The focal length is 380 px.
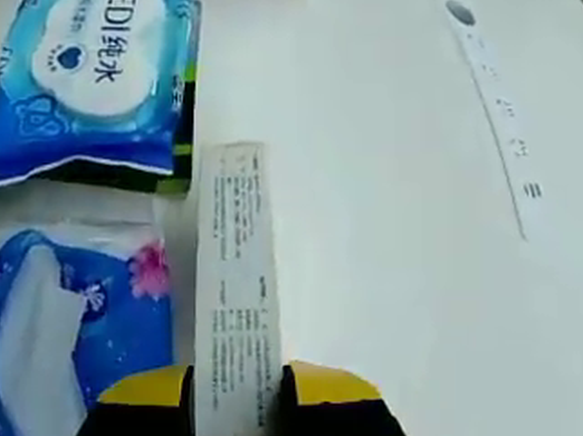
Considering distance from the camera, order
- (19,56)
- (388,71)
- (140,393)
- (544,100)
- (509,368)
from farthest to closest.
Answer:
1. (544,100)
2. (388,71)
3. (509,368)
4. (19,56)
5. (140,393)

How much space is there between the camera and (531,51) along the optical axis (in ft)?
1.26

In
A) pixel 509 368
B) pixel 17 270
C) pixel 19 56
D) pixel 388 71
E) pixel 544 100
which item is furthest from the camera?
pixel 544 100

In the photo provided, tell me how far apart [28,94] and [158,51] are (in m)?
0.08

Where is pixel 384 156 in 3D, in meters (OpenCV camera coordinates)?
(0.065, -0.041, 0.255)

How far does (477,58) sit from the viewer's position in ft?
1.09

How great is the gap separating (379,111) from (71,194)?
0.21 m

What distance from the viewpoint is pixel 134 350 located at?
0.13 meters

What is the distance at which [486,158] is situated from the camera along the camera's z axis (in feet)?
0.94

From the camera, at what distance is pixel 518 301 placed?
257 millimetres

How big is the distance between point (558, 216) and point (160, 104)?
0.35m

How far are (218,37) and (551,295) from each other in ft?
1.12

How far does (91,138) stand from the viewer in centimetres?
16.0

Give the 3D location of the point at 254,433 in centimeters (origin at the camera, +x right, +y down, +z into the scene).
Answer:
(-0.8, 6.0, 9.4)

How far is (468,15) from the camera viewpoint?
1.176 feet

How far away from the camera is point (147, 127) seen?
0.567ft

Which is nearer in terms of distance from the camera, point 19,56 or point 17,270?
point 17,270

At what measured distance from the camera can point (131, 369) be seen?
0.12 metres

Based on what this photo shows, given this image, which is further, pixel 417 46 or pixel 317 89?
pixel 417 46

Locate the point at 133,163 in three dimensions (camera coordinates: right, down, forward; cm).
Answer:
(-7.2, -2.5, 16.2)

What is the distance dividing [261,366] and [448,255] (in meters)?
0.18

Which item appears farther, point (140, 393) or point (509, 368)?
point (509, 368)
